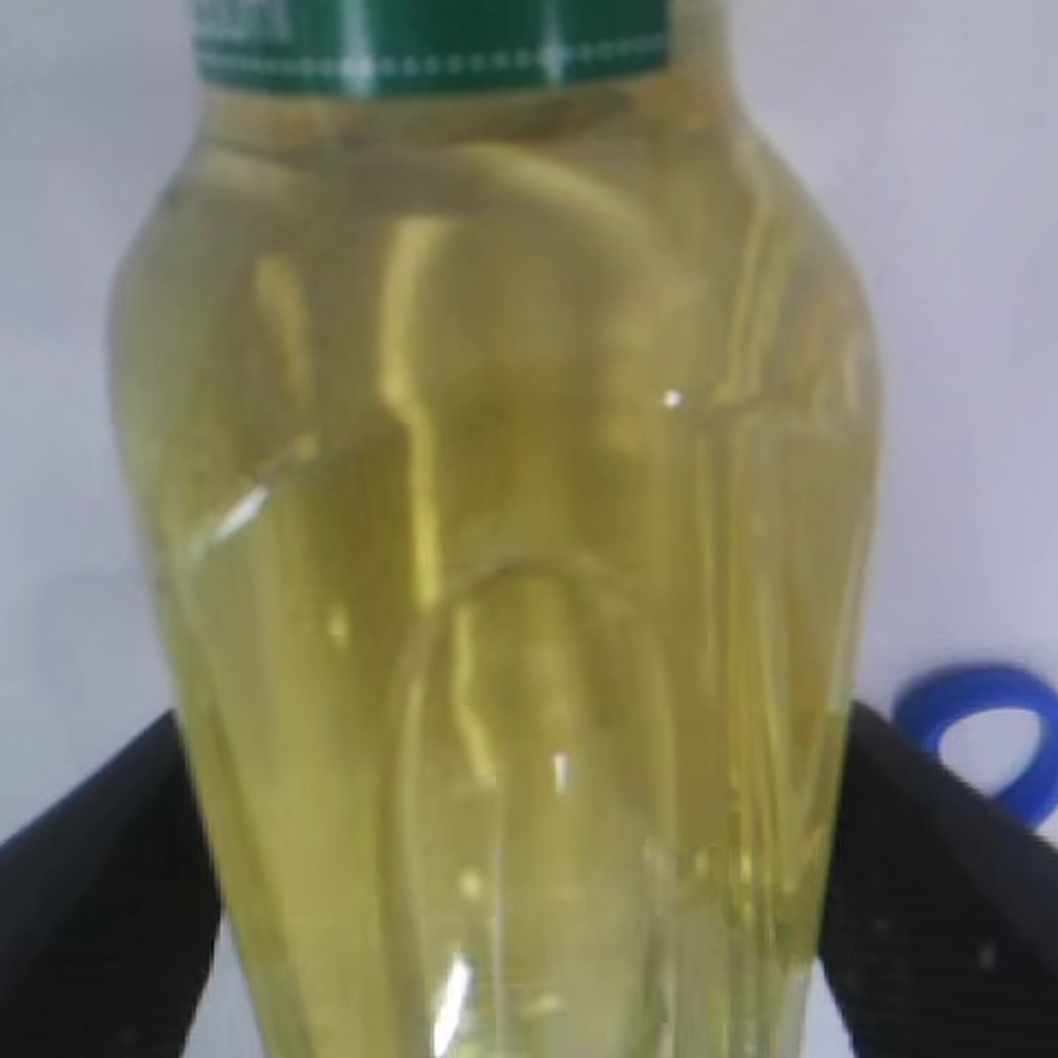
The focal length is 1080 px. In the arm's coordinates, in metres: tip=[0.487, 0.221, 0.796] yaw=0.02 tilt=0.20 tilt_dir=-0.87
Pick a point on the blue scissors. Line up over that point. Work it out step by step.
Blue scissors: pixel (959, 693)
Spot straight below the gripper: (485, 604)
Error right in the image ≈ 0.071 m
Error up in the image ≈ -0.019 m
Image right, in the arm's axes = (cos(yaw), sin(yaw)) = (cos(0.02), sin(0.02)) = (1.000, 0.020)
Image up, in the arm's axes = (-sin(yaw), cos(yaw)) = (-0.020, 1.000)
Move = error right × image right + error up × image up = 0.071 × (1.000, 0.020) + (-0.019) × (-0.020, 1.000) = (0.071, -0.018) m
New position = tip + move = (0.487, 0.221) + (0.071, -0.018) = (0.558, 0.203) m
Distance to move = √(0.071² + (-0.018)²) = 0.073 m
Lined up before moving (within 0.02 m)? 0.073 ≥ 0.02, so no
